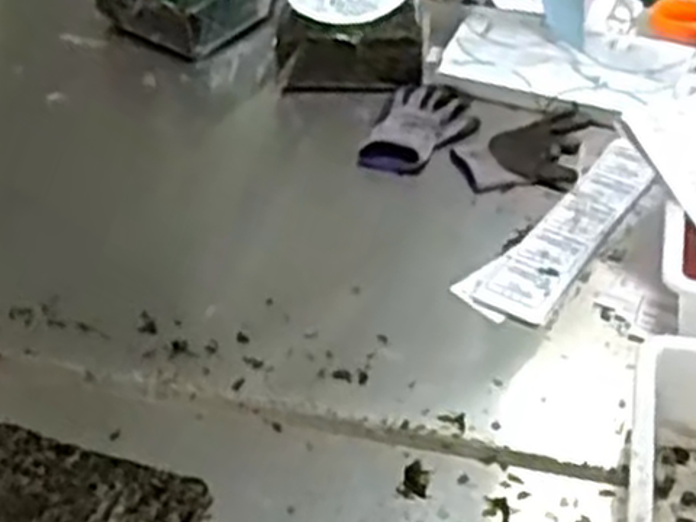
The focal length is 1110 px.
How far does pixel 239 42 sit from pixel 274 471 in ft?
2.55

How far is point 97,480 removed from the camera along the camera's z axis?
853 millimetres

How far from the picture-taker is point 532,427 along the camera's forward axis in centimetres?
98.5

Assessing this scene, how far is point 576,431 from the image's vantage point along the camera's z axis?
3.209 ft

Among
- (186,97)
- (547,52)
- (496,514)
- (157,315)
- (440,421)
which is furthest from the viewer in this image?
(186,97)

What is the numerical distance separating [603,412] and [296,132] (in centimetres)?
63.6

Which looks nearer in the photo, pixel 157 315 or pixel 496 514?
pixel 496 514

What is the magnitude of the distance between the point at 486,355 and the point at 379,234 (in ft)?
0.73

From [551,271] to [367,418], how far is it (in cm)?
25.6

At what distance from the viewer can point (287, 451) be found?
0.98 m

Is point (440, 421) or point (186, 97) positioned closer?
point (440, 421)

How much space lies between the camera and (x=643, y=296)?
3.624 feet

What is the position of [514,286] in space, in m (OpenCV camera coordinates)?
(0.166, 0.026, 1.107)

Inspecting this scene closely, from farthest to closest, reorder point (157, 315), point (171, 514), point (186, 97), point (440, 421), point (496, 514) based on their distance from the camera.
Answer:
point (186, 97) > point (157, 315) > point (440, 421) > point (496, 514) > point (171, 514)

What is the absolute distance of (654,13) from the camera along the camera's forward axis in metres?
1.44

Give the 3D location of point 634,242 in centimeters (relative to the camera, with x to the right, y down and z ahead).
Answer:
(30.2, -1.9, 116.3)

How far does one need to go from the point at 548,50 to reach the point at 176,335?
2.004 feet

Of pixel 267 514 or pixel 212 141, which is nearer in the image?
pixel 267 514

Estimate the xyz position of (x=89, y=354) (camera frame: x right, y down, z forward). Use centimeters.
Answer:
(-25.1, 9.1, 108.9)

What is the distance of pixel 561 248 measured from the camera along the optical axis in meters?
1.15

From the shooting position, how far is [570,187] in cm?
124.0

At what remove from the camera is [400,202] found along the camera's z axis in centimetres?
125.3

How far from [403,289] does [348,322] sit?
7.4 centimetres
